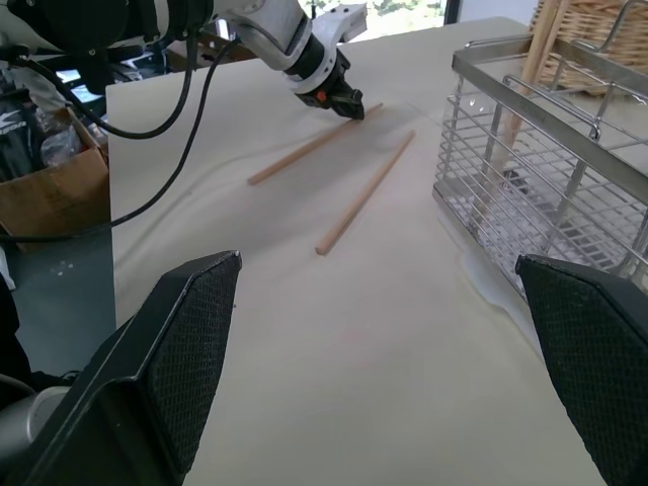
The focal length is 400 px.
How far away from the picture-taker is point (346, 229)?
1.171 ft

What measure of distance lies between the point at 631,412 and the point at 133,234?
37.9cm

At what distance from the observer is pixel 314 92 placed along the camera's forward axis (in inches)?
17.58

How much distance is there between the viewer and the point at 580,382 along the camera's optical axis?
7.5 cm

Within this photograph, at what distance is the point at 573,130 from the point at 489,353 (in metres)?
0.143

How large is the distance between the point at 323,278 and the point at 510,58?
0.704ft

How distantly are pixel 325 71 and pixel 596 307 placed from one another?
407 millimetres

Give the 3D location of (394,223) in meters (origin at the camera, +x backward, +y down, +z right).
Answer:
(-0.361, -0.018, 0.068)

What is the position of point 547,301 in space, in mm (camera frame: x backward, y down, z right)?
(-88, 13, 51)

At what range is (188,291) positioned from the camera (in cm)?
7.2

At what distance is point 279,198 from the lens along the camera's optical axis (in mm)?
395

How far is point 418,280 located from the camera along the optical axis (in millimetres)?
309

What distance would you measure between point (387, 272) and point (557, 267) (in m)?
0.231

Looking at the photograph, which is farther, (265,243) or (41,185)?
(41,185)

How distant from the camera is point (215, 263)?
86mm

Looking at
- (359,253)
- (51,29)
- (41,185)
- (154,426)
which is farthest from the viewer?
(41,185)

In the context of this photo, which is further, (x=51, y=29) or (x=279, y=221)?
(x=279, y=221)

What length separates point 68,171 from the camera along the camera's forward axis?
1160 millimetres

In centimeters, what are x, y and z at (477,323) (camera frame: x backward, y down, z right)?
(-27.8, 5.6, 11.0)

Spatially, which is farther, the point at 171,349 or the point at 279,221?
the point at 279,221

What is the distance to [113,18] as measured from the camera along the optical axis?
0.246 meters

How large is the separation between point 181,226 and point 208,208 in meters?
0.032

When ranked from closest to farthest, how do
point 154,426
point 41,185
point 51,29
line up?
point 154,426
point 51,29
point 41,185
